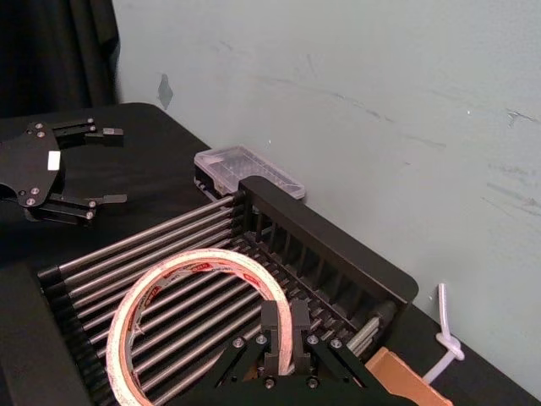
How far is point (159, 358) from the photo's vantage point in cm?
28.0

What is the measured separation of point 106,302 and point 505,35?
40.4cm

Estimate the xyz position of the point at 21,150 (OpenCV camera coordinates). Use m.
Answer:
(-0.211, -0.048, 0.277)

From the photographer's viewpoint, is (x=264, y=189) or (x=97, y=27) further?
(x=97, y=27)

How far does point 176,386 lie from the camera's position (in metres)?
0.26

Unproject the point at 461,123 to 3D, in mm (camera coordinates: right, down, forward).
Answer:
(163, -74, 286)

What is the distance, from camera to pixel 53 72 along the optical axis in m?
0.81

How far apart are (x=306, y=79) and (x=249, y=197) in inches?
6.45

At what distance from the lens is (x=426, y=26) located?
11.18 inches

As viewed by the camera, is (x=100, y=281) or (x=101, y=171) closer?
(x=100, y=281)

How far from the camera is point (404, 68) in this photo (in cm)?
31.0

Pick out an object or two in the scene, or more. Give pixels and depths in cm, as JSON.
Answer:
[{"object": "tape", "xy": [199, 258], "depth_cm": 19.0}]

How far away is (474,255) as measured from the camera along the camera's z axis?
1.023 ft

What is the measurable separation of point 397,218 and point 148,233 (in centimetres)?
26.0

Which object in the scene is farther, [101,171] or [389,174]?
[101,171]

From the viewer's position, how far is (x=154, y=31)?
69.0cm

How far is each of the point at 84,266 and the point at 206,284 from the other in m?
0.12

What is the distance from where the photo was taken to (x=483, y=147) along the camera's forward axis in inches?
10.95
